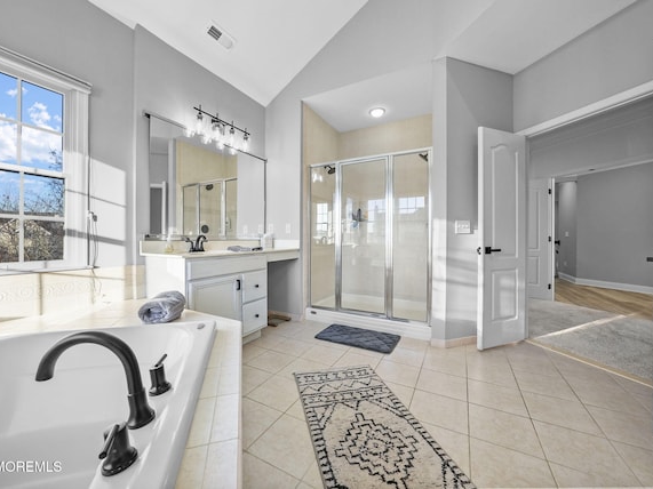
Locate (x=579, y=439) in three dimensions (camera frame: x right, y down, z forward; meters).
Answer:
(1.28, 0.99, 1.44)

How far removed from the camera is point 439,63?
2.56 metres

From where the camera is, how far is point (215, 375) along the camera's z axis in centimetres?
100

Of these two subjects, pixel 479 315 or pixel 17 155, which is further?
pixel 479 315

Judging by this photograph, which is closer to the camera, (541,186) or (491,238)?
(491,238)

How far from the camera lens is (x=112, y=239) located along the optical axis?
2.00m

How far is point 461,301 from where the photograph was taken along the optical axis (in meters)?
2.61

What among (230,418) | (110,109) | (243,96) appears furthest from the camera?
(243,96)

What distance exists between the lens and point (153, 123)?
222 cm

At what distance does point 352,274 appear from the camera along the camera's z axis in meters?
3.51

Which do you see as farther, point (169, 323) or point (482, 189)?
point (482, 189)

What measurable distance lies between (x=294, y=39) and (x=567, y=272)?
23.1ft

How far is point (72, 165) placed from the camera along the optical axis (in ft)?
5.95

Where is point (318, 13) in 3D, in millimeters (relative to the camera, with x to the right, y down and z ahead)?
(-93, -2358, 2750)

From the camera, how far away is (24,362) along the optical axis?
1.15 meters

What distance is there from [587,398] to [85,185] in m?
3.68

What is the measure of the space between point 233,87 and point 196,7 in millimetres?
835

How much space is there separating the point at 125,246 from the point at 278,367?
155cm

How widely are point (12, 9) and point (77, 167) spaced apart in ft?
3.00

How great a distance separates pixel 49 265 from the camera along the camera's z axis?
1721 millimetres

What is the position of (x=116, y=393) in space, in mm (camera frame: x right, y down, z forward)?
(-981, 694, 1203)

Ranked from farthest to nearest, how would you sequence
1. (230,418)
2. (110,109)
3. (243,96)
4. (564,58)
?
(243,96) > (564,58) > (110,109) > (230,418)

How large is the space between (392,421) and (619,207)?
6293 millimetres
